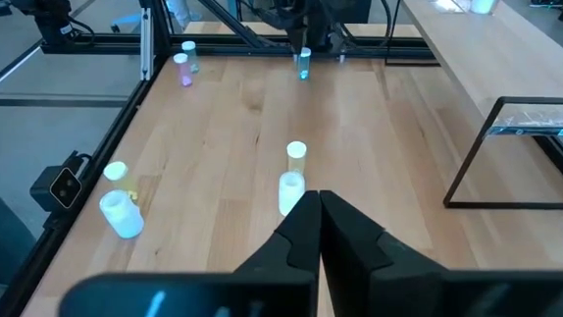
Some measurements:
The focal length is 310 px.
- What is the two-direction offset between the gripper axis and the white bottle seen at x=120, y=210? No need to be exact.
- left by 21 cm, down by 14 cm
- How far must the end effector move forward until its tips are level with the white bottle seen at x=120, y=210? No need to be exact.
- 22 cm
